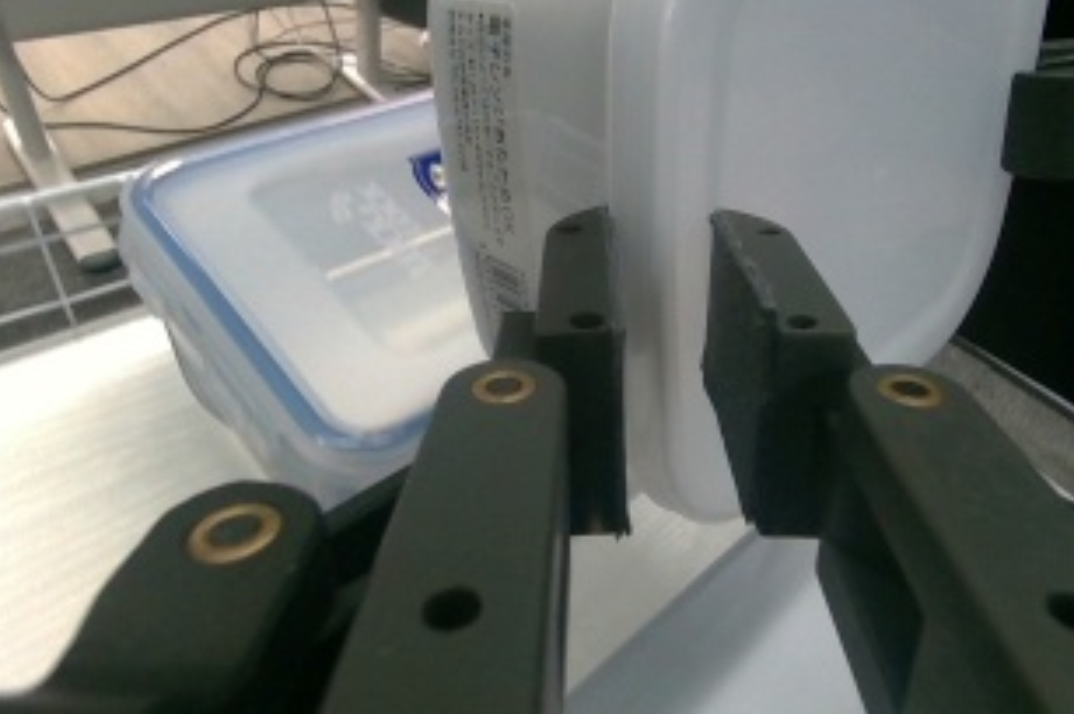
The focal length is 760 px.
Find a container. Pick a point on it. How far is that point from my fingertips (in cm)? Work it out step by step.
Where the fingertips would meet: pixel (680, 307), depth: about 11.2 cm
Container: pixel (732, 40), depth: about 12.1 cm
Forward = object depth - fingertip depth = 12.1 - 11.2 = 0.9 cm
Right of the fingertips: about 0.9 cm
Down from the fingertips: about -4.3 cm
Straight-line distance = sqrt(forward^2 + right^2 + down^2) = sqrt(0.9^2 + 0.9^2 + (-4.3)^2) = 4.5 cm
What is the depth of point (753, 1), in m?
0.125
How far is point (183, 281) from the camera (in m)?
0.185
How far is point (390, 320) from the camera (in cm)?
18.6
